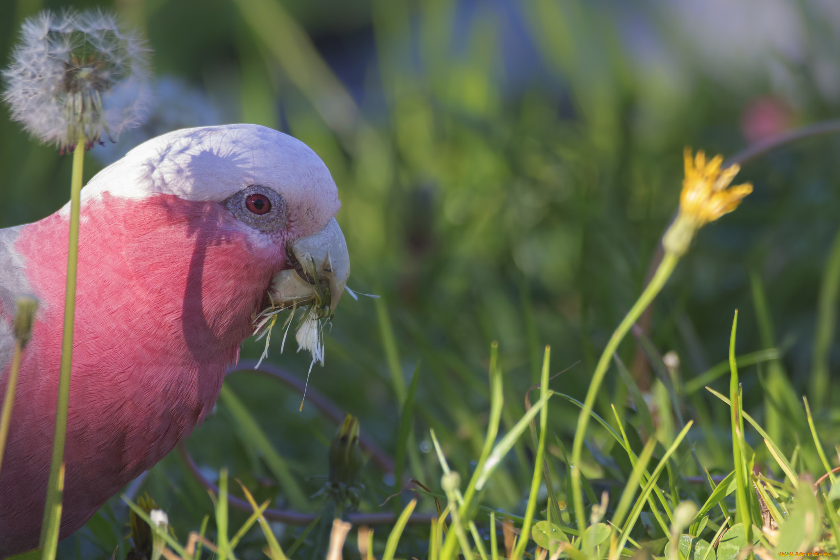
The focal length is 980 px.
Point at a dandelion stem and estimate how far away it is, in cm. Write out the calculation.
Location: (65, 353)
Edges: (44, 557), (81, 134)
Apparent span = sqrt((81 - 44)^2 + (557 - 134)^2) = 425 px
Real span: about 9.6 cm
Distance from the camera = focal length * real span / apparent span = 980 * 9.6 / 425 = 22.1 cm
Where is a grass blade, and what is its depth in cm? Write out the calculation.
Location: (738, 438)
Edges: (736, 309), (747, 540)
Apparent span = sqrt((747 - 736)^2 + (540 - 309)^2) = 231 px
Real span: about 5.7 cm
Distance from the camera = focal length * real span / apparent span = 980 * 5.7 / 231 = 24.2 cm
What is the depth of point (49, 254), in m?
0.261
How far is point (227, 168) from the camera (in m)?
0.257
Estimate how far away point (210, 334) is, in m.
0.263
